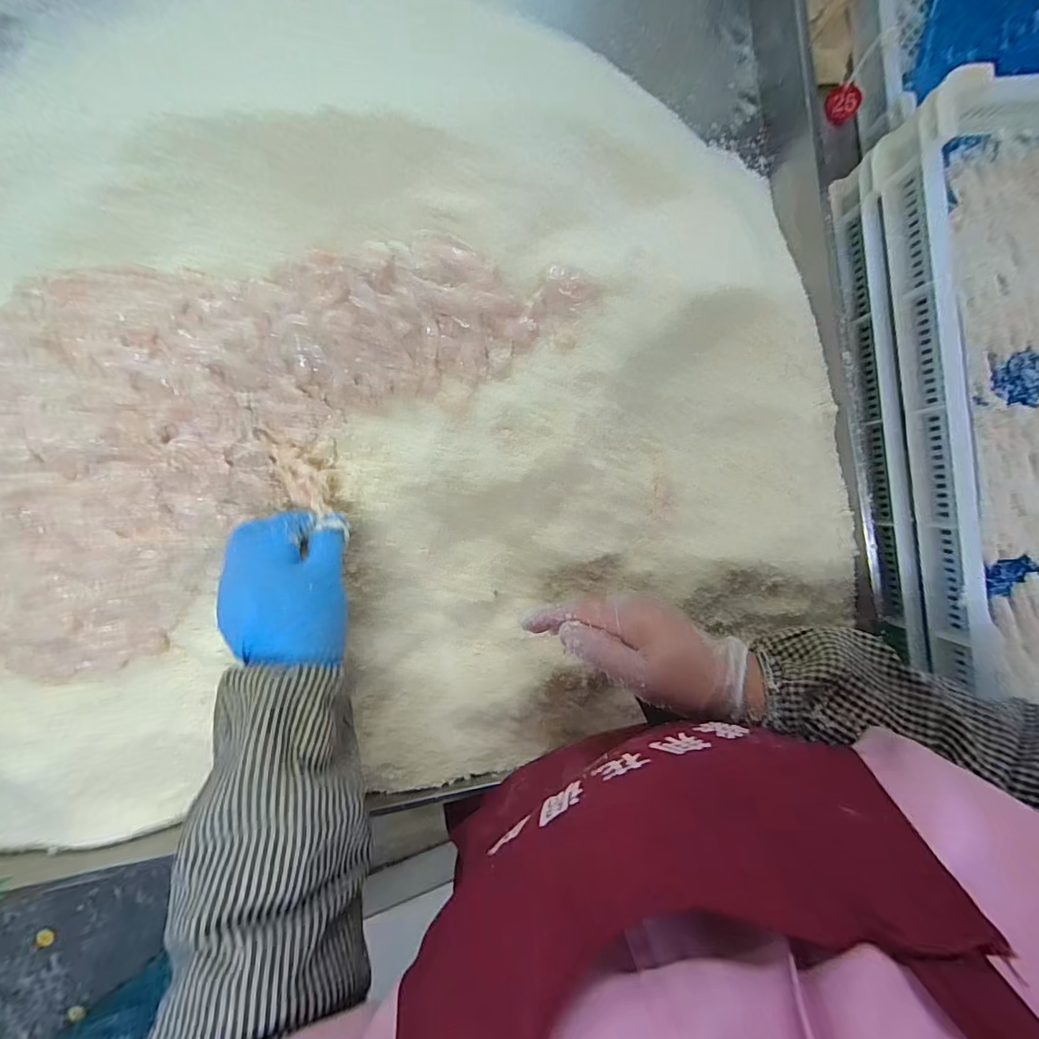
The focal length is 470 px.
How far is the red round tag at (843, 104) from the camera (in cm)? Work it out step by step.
Opposite edges: (842, 83), (842, 125)
Actual span ~ 4.7 cm
Span in the image = 125 - 83 = 42 px
Depth = focal length * actual span / span in the image = 470 * 4.7 / 42 = 52.6 cm
